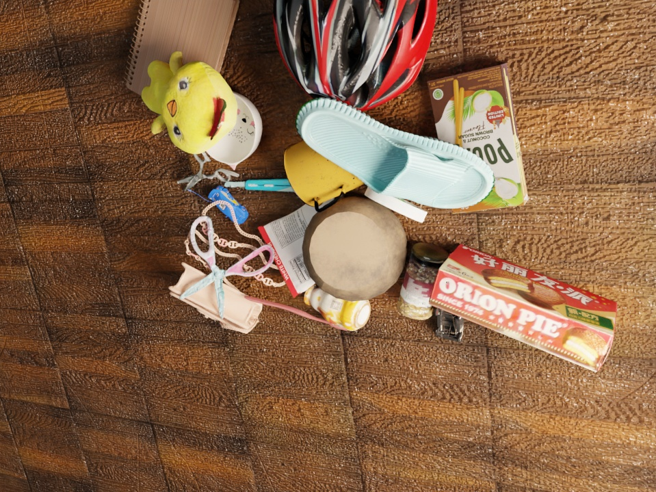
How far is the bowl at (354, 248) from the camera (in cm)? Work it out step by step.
Endpoints: (302, 248), (406, 248)
Real size ≈ 15.7 cm
Size in pixels = 406 − 302 = 104 px
Focal length ≈ 630 px
Depth = focal length × real size / size in pixels = 630 × 15.7 / 104 = 95.1 cm
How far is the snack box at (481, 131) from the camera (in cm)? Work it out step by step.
Endpoints: (466, 72), (493, 209)
Real size ≈ 19.1 cm
Size in pixels = √((493 − 466)² + (209 − 72)²) = 140 px
Depth = focal length × real size / size in pixels = 630 × 19.1 / 140 = 86.0 cm
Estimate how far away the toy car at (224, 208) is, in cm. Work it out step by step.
Endpoints: (211, 189), (246, 219)
Real size ≈ 7.8 cm
Size in pixels = √((246 − 211)² + (219 − 189)²) = 46 px
Depth = focal length × real size / size in pixels = 630 × 7.8 / 46 = 106.8 cm
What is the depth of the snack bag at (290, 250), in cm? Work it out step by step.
Endpoints: (281, 217), (314, 284)
Real size ≈ 12.0 cm
Size in pixels = √((314 − 281)² + (284 − 217)²) = 75 px
Depth = focal length × real size / size in pixels = 630 × 12.0 / 75 = 100.8 cm
